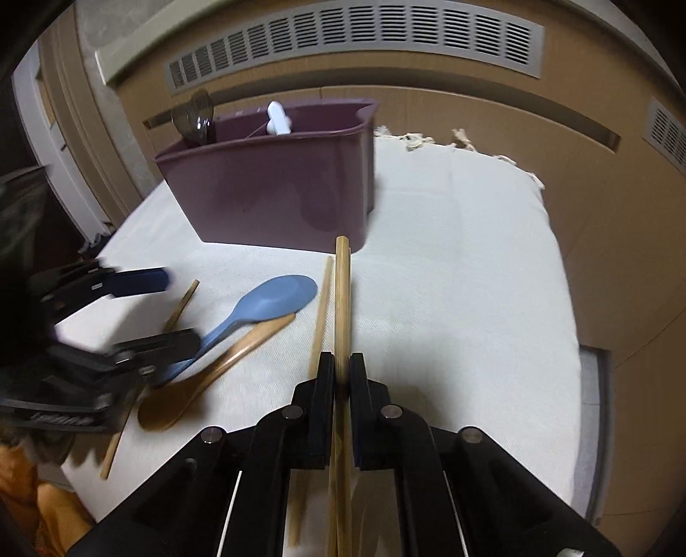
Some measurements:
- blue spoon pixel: x=262, y=306
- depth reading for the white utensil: 18.0 centimetres
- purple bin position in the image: x=275, y=189
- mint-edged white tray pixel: mint-edged white tray not found
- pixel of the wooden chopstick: x=342, y=300
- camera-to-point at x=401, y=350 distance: 16.1 centimetres
